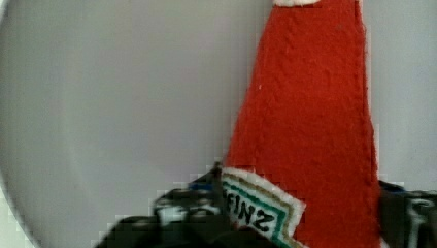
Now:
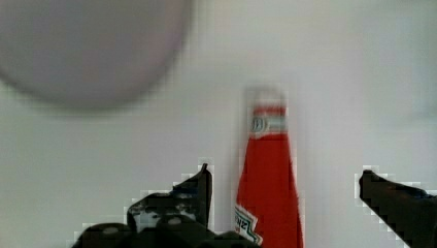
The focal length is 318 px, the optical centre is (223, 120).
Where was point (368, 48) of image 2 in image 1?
out of view
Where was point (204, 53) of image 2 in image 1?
out of view
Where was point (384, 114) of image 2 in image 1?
out of view
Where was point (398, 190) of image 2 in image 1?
on the gripper
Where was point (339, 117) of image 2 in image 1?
out of view
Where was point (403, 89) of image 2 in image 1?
out of view
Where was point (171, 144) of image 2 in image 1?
out of view
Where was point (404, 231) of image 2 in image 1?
on the gripper
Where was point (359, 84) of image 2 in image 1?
out of view
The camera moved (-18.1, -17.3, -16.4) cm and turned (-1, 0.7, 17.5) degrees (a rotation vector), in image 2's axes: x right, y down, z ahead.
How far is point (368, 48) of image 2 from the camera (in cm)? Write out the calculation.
Same point in image 1: out of view, so can't triangulate
Depth by eye ≈ 31.6 cm
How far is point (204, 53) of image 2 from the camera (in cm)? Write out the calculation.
Same point in image 1: out of view, so can't triangulate
Depth by eye ≈ 31.2 cm
